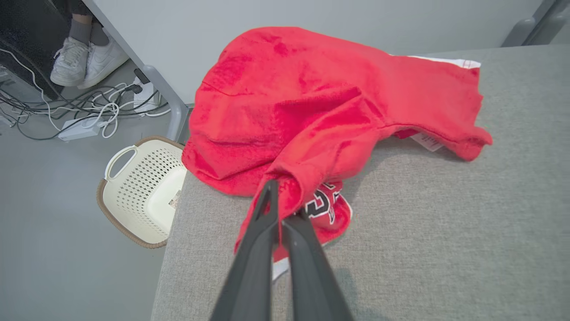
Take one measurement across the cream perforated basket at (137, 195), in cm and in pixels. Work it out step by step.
Actual span ≈ 28.0 cm
Endpoints: (126, 235), (154, 136)
Span in the image = √((154 − 126)² + (235 − 136)²) = 103 px
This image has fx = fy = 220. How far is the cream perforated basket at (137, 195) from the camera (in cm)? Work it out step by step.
Depth = focal length × actual span / span in the image = 220 × 28.0 / 103 = 59.8 cm
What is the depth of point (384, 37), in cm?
49.9
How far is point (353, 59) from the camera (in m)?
0.206
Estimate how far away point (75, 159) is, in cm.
86.9
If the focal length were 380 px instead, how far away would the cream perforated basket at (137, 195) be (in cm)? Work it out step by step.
Depth = focal length × actual span / span in the image = 380 × 28.0 / 103 = 103.3 cm
